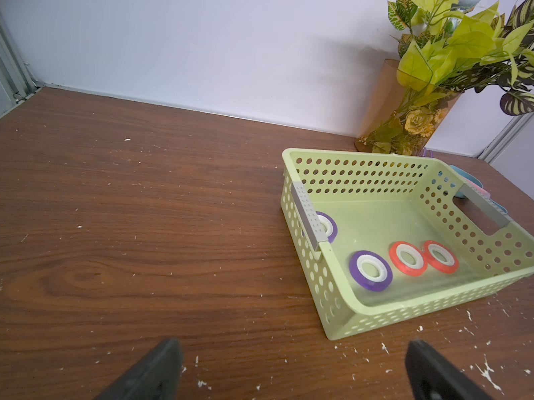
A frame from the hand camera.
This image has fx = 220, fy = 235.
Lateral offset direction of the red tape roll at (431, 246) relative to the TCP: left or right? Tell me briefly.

Right.

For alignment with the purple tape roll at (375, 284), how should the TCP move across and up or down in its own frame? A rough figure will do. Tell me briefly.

It's 10 cm to the right and 10 cm down.

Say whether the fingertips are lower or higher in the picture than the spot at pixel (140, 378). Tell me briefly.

The fingertips are higher in the picture.

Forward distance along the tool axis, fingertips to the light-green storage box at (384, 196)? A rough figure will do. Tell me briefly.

About 32 cm along the axis.

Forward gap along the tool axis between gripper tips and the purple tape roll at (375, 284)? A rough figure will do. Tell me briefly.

Estimated 15 cm.

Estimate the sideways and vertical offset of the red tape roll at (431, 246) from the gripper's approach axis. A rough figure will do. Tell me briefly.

Move 21 cm to the right and 11 cm down.

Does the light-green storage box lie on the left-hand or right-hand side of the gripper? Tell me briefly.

Pretty sure it's right.

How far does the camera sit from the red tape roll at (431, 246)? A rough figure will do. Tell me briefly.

The depth is 35 cm.

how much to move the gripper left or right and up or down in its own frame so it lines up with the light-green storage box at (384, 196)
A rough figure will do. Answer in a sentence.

It's 16 cm to the right and 7 cm down in the gripper's frame.

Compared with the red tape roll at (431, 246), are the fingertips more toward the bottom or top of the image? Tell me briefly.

The fingertips are nearer the bottom of the image than the red tape roll at (431, 246).

